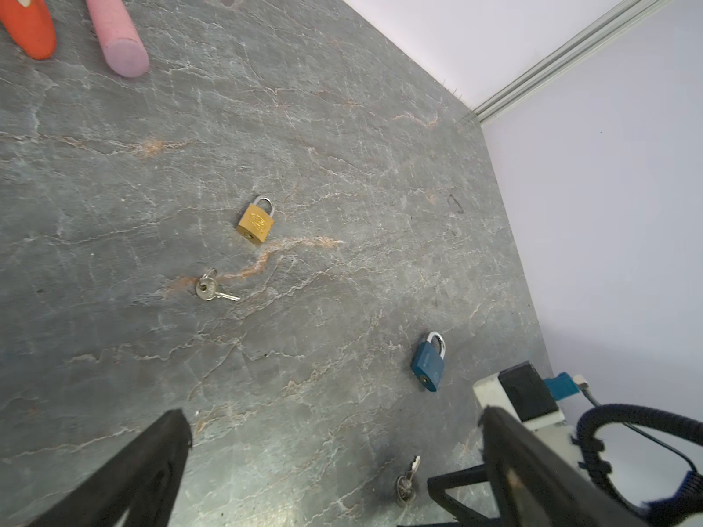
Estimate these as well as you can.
If a robot asked for the rightmost of the brass padlock at pixel x=257, y=222 and the blue padlock at pixel x=426, y=366 picked the brass padlock at pixel x=257, y=222, did it make a mistake?
Yes.

An arm moving in from the image's right side grabs the first object it reaches horizontally. Which is it, the blue padlock at pixel x=426, y=366 or the brass padlock at pixel x=257, y=222?
The blue padlock.

